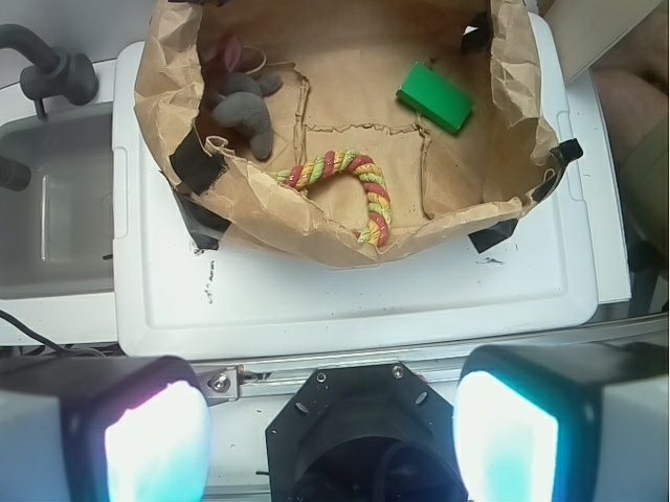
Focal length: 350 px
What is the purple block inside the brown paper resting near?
The block is green, not purple; it's near the paper's right side.
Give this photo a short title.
Toys in a paper-lined container
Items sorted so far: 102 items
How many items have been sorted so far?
102 items
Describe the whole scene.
A container lined with crinkled brown paper holds a gray plush toy, a colorful twisted rope and a rectangular block. It sits on a white surface beside a gray basin with a faucet. Parts of a gripper with glowing lights are visible along the bottom edge.
Is the gray sink-like basin at (52, 209) located more distant from the camera compared to pixel (450, 43)? (yes/no)
Yes.
Compared with pixel (63, 156), is pixel (372, 21) farther from the camera? (yes/no)
No.
how far is pixel (607, 259) from the gray sink-like basin at (52, 209) in real life
Tell me briefly.
55.7 cm or so.
How far into the scene is pixel (607, 259), counting from the camera? Tell me briefly.
I'd say 28.7 cm.
